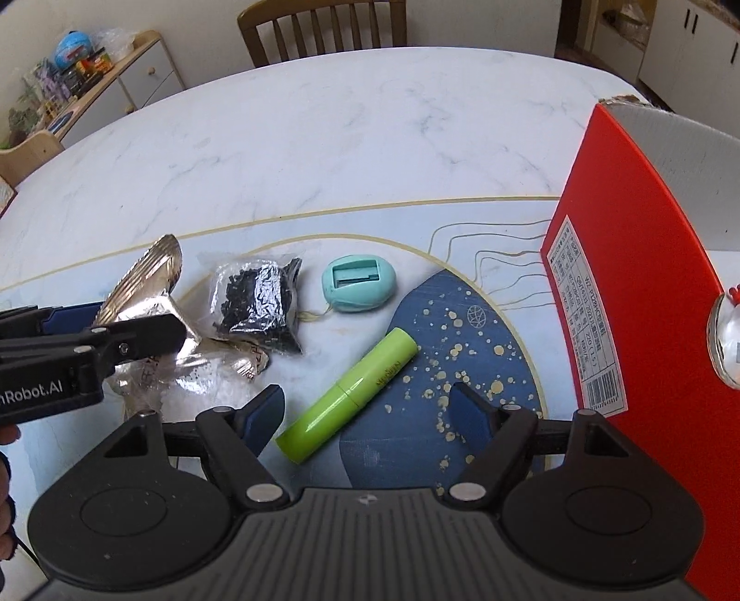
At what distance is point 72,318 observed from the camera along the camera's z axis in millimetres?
147

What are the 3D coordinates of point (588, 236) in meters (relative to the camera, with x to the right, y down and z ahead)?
(0.100, -0.032, 0.130)

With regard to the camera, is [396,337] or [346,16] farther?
[346,16]

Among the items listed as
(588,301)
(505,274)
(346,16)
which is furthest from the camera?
(346,16)

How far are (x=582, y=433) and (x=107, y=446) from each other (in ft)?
0.386

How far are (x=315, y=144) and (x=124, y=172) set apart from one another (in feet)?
0.786

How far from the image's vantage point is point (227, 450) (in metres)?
0.069

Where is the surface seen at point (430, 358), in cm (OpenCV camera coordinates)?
(3.2, 2.5, 17.1)

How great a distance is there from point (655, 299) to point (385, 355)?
0.117 metres

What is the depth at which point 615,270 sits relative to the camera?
11.2 cm

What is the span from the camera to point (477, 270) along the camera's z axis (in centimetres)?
19.1

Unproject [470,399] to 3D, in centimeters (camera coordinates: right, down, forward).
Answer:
(3.6, 3.2, 11.4)

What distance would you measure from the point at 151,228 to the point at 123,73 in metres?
0.770

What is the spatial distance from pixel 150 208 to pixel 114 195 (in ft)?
0.282

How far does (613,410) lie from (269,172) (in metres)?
0.275

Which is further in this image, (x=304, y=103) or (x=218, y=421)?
(x=304, y=103)

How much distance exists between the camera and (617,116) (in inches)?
3.98

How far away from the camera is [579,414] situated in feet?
0.267

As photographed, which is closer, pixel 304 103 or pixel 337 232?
pixel 337 232

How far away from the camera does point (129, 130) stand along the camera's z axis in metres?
0.360

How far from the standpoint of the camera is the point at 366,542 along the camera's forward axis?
0.045 meters

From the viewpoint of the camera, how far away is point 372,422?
16.0 cm

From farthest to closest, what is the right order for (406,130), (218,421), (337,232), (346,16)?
(346,16), (406,130), (337,232), (218,421)
